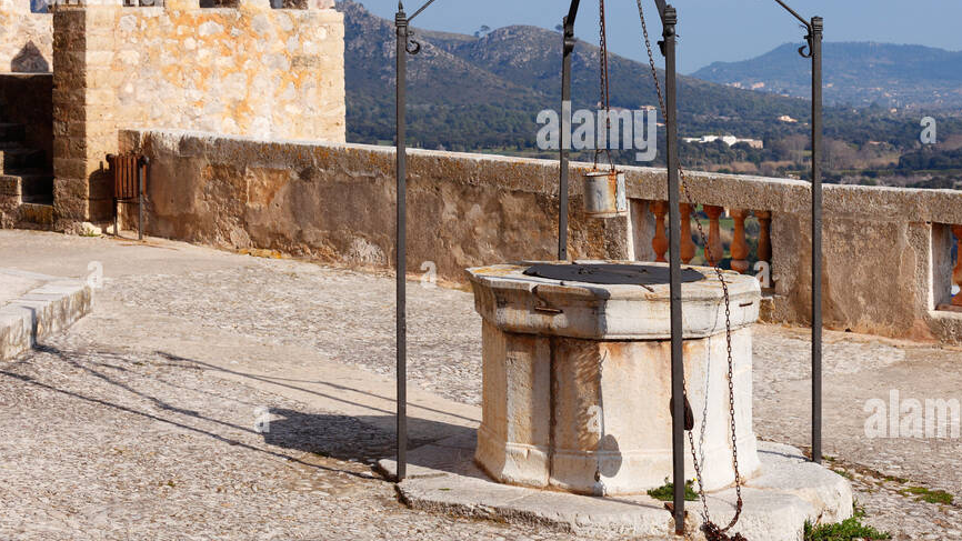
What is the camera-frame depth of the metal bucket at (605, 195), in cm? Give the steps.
Opposite edges: (606, 169), (605, 216)
Real size across the view ~ 20.7 cm
Size in pixels = sqrt((606 - 605)**2 + (216 - 169)**2) = 47 px
Focal length ~ 1350 px
Depth = focal length * real size / size in pixels = 1350 * 20.7 / 47 = 594.6 cm
